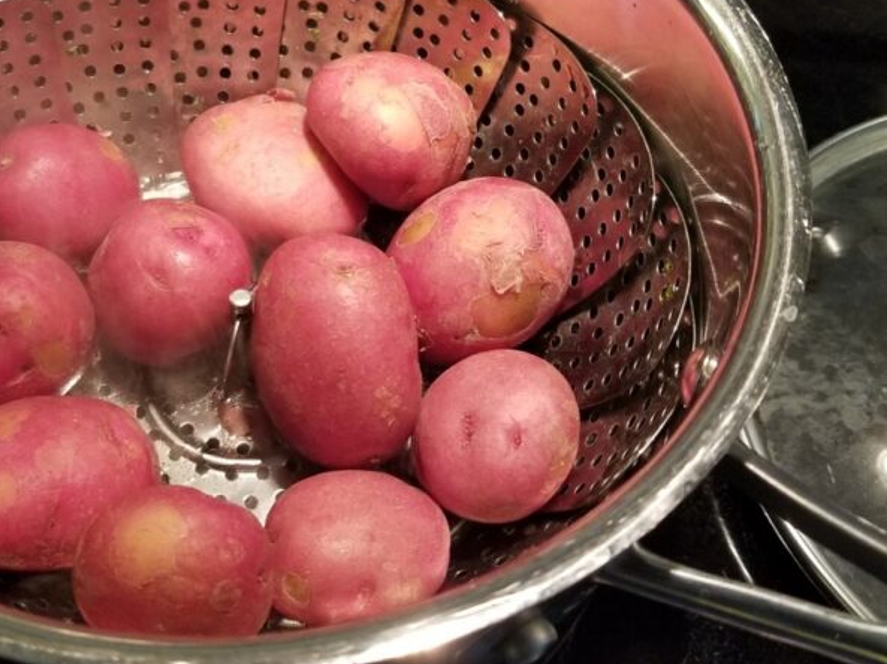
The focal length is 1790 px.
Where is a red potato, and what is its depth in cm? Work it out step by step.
Pixel: (335, 352)
Edge pixels: (314, 238), (358, 464)
Apparent span = sqrt((358 - 314)^2 + (464 - 238)^2) = 230 px
True span ≈ 5.6 cm
Distance = focal length * true span / apparent span = 1790 * 5.6 / 230 = 43.6 cm
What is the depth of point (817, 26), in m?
0.592
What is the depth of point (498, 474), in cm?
42.4
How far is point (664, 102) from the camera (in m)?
0.456
